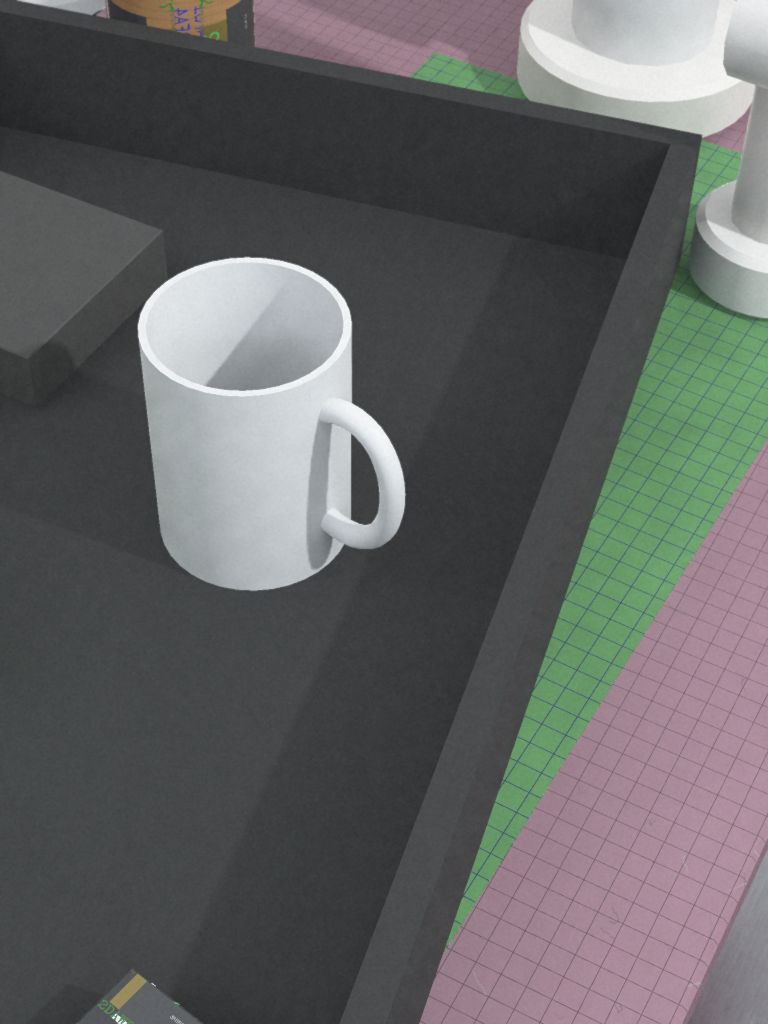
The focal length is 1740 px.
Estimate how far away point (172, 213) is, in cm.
89.5
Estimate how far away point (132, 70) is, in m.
0.89
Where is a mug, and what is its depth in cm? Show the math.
Pixel: (263, 448)
Endpoints: (254, 258), (291, 583)
Span in the image = √((291 − 254)² + (583 − 258)²) = 327 px
Physical span ≈ 13.4 cm
Depth = focal length × physical span ÷ span in the image = 1740 × 13.4 ÷ 327 = 71.3 cm
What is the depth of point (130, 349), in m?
0.82
